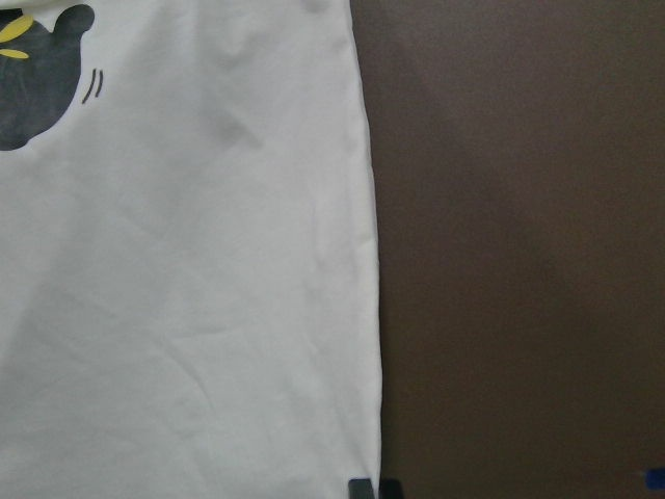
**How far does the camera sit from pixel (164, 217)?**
approx. 0.278 metres

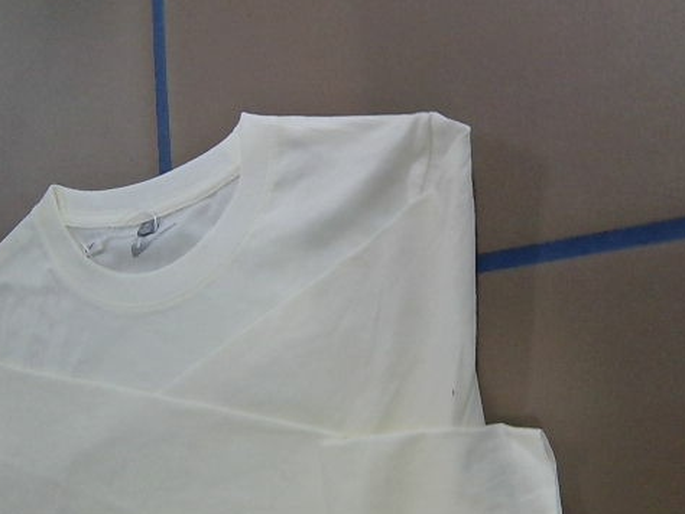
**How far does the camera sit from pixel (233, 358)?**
approx. 0.400 metres

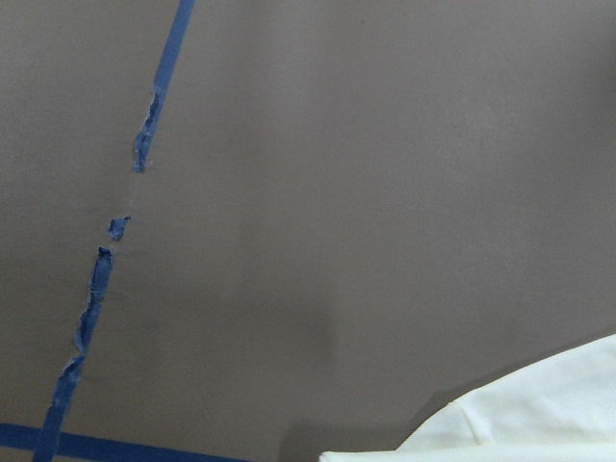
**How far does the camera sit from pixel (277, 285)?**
approx. 0.239 metres

